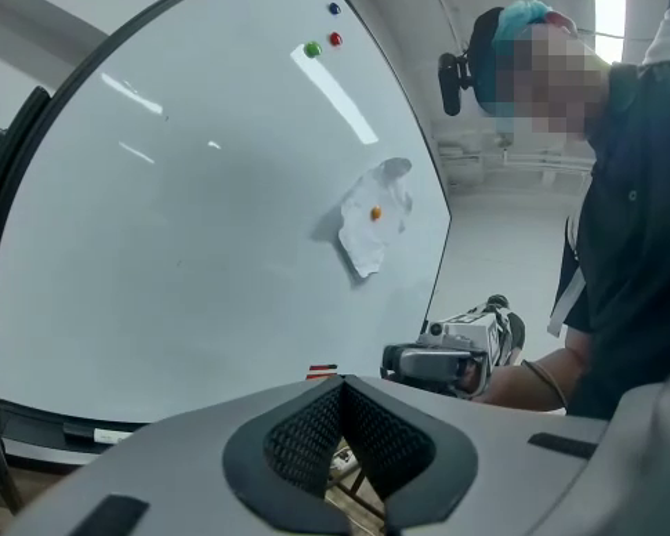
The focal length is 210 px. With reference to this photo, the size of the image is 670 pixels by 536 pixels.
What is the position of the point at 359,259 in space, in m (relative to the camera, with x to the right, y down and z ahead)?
(0.054, -0.020, 0.453)

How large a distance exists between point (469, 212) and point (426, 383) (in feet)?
9.48

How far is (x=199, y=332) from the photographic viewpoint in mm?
242

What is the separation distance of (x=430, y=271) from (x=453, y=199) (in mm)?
2292

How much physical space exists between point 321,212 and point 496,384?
398 millimetres

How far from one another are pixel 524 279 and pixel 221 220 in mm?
2699

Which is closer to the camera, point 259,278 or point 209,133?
point 209,133

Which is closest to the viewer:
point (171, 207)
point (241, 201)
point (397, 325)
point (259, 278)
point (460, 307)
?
point (171, 207)

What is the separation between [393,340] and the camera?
0.70m

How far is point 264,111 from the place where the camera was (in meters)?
0.25

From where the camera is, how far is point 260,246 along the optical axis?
291mm

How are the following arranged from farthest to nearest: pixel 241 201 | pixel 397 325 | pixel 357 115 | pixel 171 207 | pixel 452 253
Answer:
pixel 452 253 > pixel 397 325 > pixel 357 115 > pixel 241 201 > pixel 171 207

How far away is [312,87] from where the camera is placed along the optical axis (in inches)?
11.70

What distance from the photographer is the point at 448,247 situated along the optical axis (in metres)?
2.42

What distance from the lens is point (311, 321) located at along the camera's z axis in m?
0.39

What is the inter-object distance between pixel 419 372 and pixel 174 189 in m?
0.33

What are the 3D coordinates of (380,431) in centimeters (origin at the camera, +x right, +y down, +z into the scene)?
(1.8, 6.7, 7.1)

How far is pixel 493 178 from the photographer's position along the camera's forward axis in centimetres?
213.4

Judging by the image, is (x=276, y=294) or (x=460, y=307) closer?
(x=276, y=294)

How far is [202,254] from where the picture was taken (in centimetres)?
23.4

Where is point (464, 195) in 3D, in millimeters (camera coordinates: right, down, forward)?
(1775, -1004, 2502)

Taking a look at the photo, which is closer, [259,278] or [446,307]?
[259,278]

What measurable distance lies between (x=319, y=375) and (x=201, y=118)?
50.0 cm
